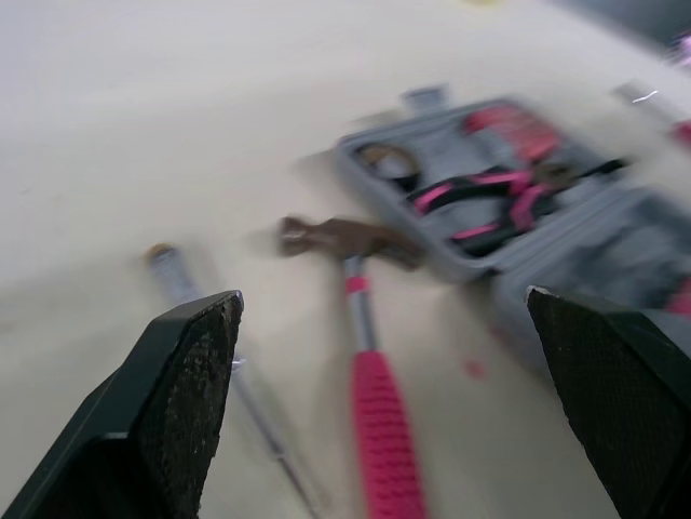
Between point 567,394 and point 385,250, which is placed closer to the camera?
point 567,394

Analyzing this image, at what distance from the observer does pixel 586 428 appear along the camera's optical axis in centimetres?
7.9

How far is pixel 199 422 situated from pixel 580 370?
0.232 ft

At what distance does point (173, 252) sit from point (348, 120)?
15.1cm

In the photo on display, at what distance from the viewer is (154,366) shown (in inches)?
2.51

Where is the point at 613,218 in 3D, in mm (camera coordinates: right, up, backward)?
(159, 25, -256)

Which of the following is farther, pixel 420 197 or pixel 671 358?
pixel 420 197

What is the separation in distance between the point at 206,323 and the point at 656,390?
74 mm

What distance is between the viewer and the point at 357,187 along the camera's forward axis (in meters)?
0.235

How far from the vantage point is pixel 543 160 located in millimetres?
283

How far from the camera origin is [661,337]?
0.226ft

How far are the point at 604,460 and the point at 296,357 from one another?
4.38 inches

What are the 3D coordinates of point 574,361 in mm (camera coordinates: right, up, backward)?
(44, -20, -83)

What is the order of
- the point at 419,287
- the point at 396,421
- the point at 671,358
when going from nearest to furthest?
1. the point at 671,358
2. the point at 396,421
3. the point at 419,287

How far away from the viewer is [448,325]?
0.189 m

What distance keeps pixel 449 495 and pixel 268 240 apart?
0.127m

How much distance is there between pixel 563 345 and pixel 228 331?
0.232 ft

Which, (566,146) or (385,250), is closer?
(385,250)

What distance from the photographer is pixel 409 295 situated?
0.640ft

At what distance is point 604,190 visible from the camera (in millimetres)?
271

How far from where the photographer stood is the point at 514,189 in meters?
0.251

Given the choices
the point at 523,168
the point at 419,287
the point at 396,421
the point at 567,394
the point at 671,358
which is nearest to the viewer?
the point at 671,358

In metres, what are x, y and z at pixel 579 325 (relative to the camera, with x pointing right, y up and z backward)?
(0.044, -0.013, -0.082)
